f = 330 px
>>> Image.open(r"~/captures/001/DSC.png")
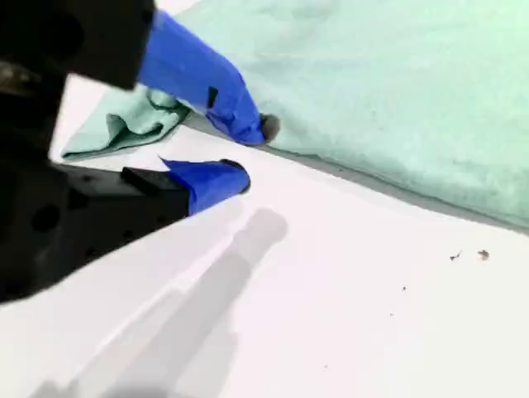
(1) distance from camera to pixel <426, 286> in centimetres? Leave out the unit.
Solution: 9.4
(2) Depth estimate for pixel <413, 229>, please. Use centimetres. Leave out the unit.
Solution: 10.7
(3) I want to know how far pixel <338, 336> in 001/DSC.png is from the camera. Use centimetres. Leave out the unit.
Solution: 9.6
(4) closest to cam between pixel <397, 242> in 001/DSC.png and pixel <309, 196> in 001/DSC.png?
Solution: pixel <397, 242> in 001/DSC.png
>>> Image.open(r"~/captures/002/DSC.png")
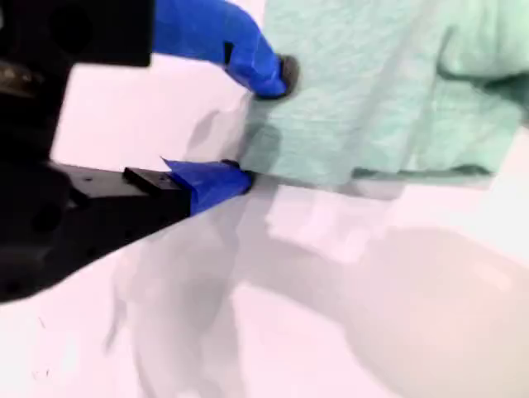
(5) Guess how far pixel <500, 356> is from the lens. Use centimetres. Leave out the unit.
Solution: 6.1
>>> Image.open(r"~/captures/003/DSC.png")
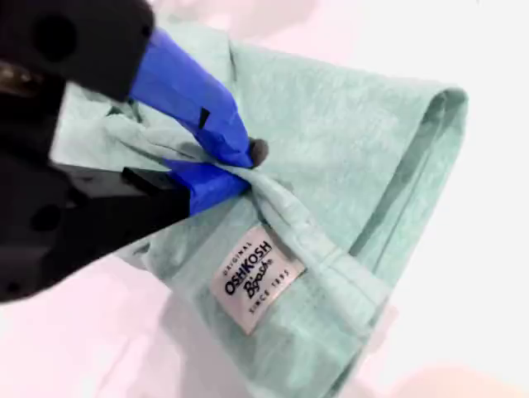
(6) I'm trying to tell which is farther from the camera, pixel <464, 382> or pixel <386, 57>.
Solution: pixel <386, 57>
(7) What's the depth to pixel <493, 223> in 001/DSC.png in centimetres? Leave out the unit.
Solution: 9.7
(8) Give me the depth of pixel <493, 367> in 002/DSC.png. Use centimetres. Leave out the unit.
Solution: 6.2
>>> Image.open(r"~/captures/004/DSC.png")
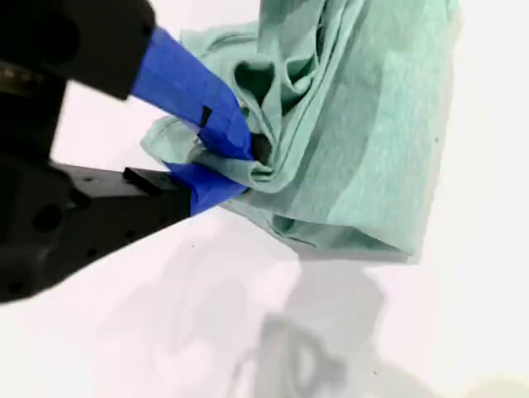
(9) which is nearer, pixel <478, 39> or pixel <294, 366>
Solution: pixel <478, 39>
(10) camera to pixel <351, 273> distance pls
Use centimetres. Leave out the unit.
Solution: 13.9
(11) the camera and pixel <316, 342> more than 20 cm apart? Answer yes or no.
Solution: No
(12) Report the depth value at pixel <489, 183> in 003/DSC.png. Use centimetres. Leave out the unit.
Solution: 7.1
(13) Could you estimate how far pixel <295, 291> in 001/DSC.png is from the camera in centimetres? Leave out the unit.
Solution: 11.1
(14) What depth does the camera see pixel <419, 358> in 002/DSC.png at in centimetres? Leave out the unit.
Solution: 6.9
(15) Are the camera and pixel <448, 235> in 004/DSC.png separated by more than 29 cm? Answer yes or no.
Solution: No
